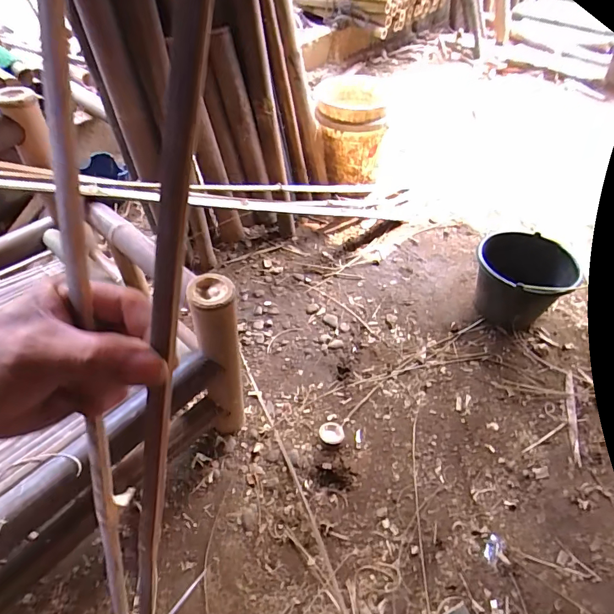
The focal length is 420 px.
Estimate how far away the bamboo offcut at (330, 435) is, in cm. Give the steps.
Opposite edges: (318, 433), (344, 433)
Physical span ≈ 6.6 cm
Span in the image = 344 - 318 = 26 px
Distance from the camera = focal length · physical span / span in the image = 420 · 6.6 / 26 = 106.6 cm
